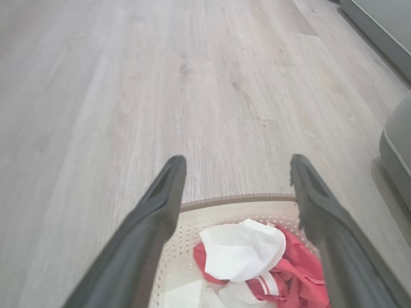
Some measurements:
Operator: What is the real-world size of the clothing at pixel [258, 273] at its longest?
Robot: 12.7 centimeters
Operator: Looking at the picture, what's the actual width of the clothing at pixel [258, 273]?
Robot: 8.5 centimeters
Operator: Tell me the distance from the viewpoint to the clothing at pixel [258, 273].
Robot: 40.5 centimeters
Operator: what is distance of the basket at pixel [231, 202] to the camera
Robot: 41.5 centimeters
